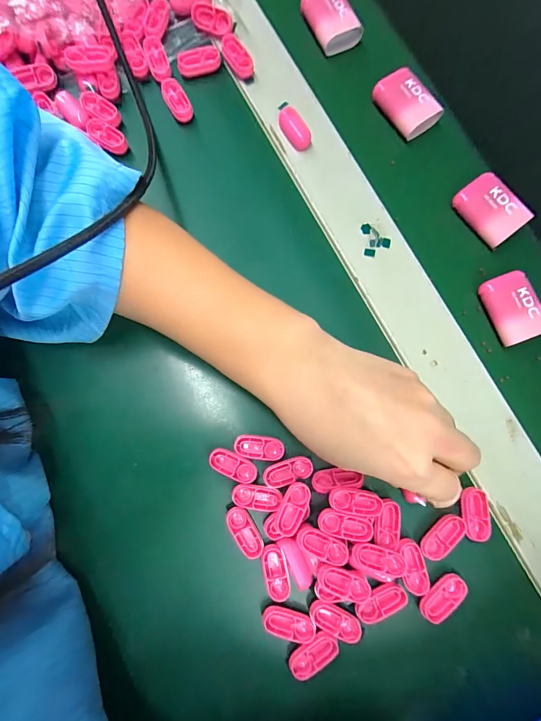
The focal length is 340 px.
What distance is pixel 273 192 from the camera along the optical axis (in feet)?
1.221

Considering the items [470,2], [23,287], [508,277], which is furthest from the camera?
[470,2]

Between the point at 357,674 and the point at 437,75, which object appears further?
the point at 437,75

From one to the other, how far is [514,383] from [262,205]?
28.9cm

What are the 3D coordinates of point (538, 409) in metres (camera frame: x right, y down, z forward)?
(0.198, 0.039, 0.269)

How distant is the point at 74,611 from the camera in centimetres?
18.8

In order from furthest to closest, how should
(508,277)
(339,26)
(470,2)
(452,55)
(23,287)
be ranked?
(452,55) → (470,2) → (339,26) → (508,277) → (23,287)

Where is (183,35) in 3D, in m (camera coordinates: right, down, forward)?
(-0.074, -0.266, 0.306)

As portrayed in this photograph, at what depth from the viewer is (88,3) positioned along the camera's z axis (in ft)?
0.879

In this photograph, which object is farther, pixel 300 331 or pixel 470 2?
pixel 470 2

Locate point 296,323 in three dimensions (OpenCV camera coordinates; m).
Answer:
(0.013, -0.018, 0.188)

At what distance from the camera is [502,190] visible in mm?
284

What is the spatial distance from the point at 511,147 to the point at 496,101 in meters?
0.069

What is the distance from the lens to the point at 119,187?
7.33 inches

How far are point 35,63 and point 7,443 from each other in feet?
0.941

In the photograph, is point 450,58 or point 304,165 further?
point 450,58

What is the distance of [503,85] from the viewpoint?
0.505m

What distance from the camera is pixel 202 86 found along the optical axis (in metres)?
0.304

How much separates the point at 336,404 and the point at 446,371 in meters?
0.124

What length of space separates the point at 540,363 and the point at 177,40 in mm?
386

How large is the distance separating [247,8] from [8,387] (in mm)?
350

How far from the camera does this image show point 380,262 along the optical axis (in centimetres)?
27.6

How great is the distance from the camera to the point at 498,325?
10.64 inches
